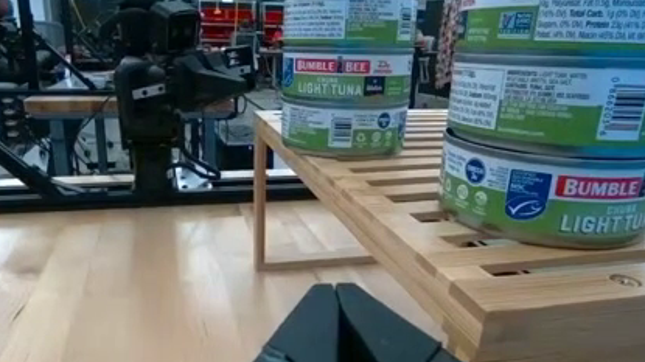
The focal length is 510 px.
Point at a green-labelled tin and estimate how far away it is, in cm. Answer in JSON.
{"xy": [541, 199], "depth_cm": 19.0}
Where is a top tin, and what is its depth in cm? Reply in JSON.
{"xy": [583, 3], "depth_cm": 16.7}
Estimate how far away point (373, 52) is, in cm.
30.4
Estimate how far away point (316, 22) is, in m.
0.306
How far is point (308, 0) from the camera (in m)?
0.307
